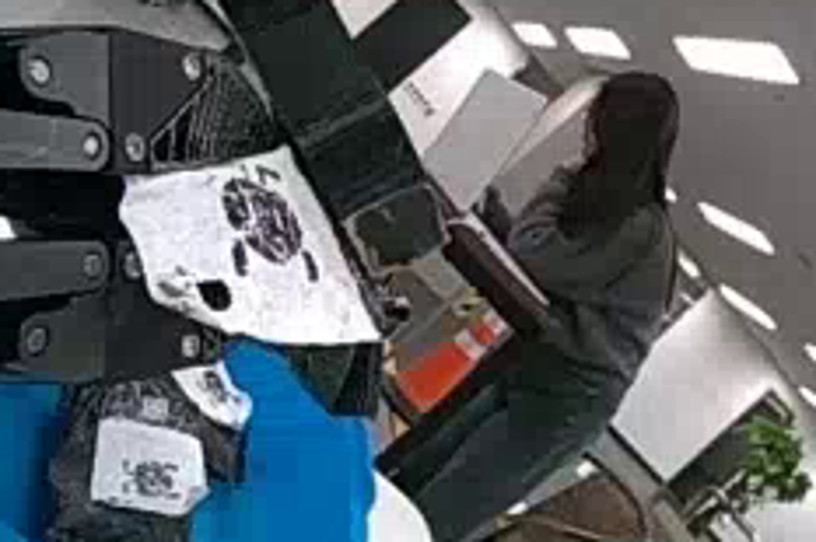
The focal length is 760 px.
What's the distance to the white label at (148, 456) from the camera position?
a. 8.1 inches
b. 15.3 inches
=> b. 15.3 inches
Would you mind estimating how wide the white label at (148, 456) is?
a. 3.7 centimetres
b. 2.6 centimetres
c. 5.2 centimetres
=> c. 5.2 centimetres
